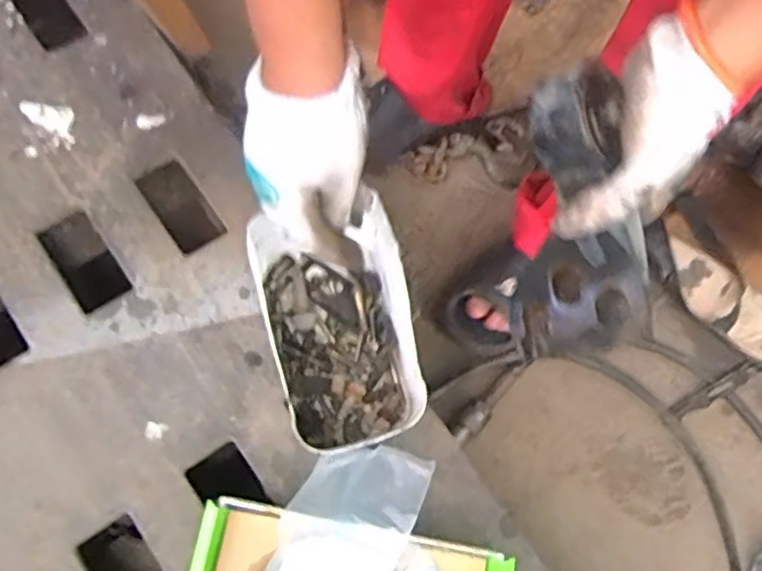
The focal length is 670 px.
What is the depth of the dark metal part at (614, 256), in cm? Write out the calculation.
Opposite edges: (576, 67), (586, 352)
True size ≈ 20.2 cm
Size in the image = √((586 − 576)² + (352 − 67)²) = 285 px
Depth = focal length × true size / size in the image = 670 × 20.2 / 285 = 47.5 cm
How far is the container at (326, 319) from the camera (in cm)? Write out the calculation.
Opposite edges: (261, 213), (325, 455)
True size ≈ 22.6 cm
Size in the image = √((325 − 261)² + (455 − 213)²) = 250 px
Depth = focal length × true size / size in the image = 670 × 22.6 / 250 = 60.6 cm
